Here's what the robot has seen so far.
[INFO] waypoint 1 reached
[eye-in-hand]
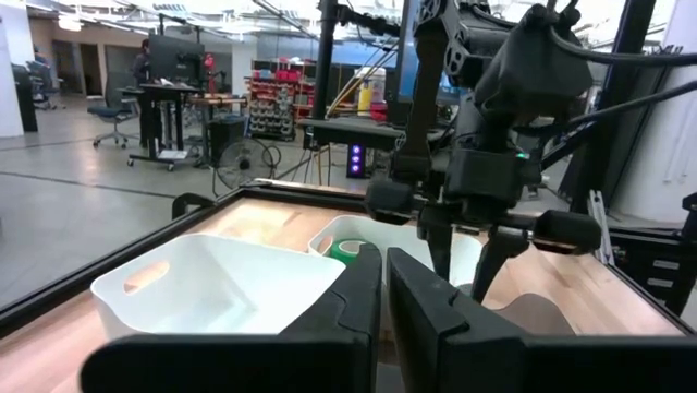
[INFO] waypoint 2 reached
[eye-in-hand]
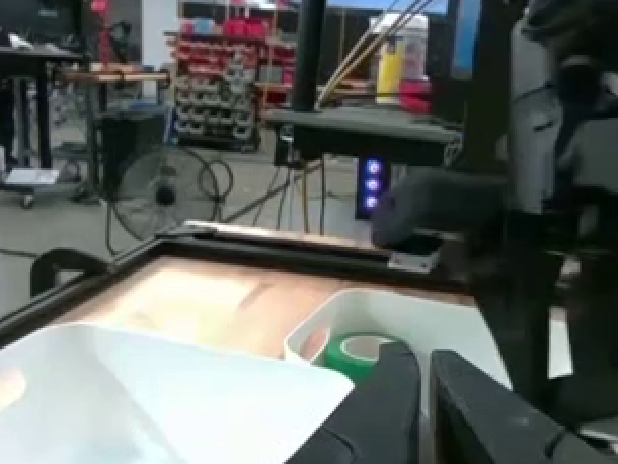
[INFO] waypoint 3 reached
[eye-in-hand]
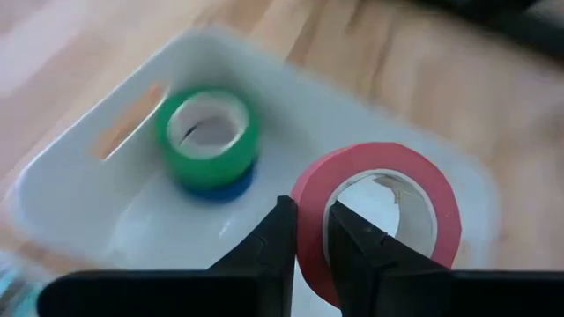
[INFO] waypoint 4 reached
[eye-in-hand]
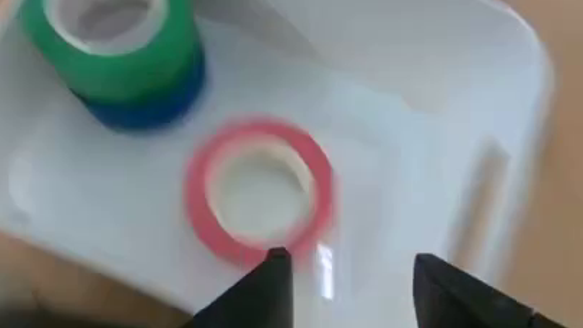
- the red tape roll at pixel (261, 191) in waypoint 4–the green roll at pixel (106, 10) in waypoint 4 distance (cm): 10.1
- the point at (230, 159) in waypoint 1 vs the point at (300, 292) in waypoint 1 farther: point at (230, 159) in waypoint 1
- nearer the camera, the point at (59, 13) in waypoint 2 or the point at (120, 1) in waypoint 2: point at (59, 13) in waypoint 2
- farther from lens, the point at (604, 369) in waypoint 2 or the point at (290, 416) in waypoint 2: point at (290, 416) in waypoint 2
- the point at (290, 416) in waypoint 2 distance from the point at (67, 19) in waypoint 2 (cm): 352.3
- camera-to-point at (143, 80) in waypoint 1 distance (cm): 326.3
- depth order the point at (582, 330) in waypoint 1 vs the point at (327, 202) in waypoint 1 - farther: point at (327, 202) in waypoint 1
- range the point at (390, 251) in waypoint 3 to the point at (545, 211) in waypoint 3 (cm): 31.3
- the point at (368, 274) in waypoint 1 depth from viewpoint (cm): 8.4
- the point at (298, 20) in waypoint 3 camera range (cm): 32.8
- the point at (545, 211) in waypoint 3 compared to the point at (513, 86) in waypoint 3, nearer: point at (545, 211) in waypoint 3
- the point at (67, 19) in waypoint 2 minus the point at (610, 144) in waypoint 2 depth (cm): 321.0
